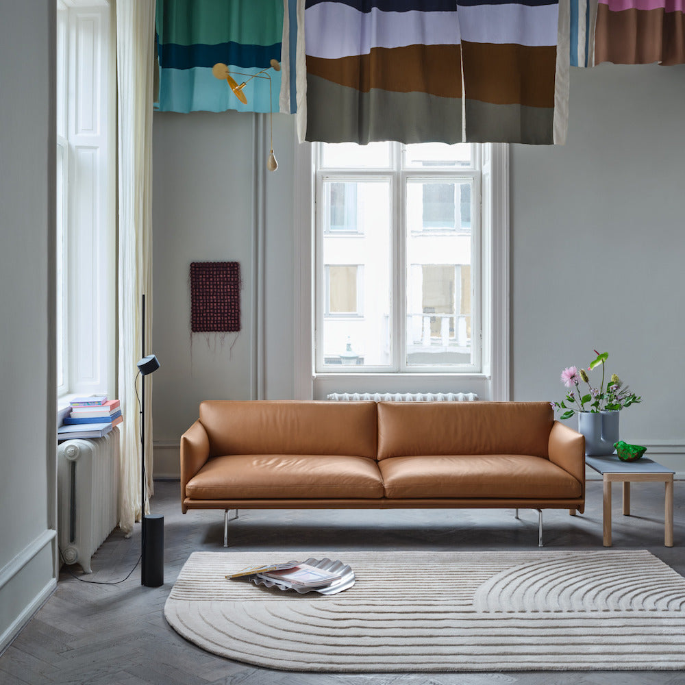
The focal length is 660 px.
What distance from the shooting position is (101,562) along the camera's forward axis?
322 centimetres

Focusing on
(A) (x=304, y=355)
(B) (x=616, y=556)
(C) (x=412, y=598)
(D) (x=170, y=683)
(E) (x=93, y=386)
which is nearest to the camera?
(D) (x=170, y=683)

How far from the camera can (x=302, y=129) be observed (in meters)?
4.50

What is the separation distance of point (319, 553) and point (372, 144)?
326 centimetres

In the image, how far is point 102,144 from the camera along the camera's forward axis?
3.85m

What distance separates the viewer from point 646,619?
2.58 meters

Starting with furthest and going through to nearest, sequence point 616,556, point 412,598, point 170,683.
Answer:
point 616,556
point 412,598
point 170,683

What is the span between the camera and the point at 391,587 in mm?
2896

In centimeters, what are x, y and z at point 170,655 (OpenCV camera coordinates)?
(-60, 110, 233)

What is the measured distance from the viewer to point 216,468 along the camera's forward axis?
140 inches

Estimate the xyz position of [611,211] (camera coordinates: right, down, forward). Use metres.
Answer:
(2.03, -0.99, 5.00)

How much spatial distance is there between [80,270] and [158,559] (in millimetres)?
1801

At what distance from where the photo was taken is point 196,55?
469 cm

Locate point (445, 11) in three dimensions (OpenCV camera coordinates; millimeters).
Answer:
(705, -2266, 4523)

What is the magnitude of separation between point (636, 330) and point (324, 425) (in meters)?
2.62

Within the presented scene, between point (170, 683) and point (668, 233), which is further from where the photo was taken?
point (668, 233)

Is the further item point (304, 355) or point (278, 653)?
point (304, 355)

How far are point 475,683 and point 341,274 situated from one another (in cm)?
349

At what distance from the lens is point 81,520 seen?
10.2 feet

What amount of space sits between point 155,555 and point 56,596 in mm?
432

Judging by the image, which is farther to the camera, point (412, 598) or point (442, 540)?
point (442, 540)

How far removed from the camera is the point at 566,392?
5.02 meters

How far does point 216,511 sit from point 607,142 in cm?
388
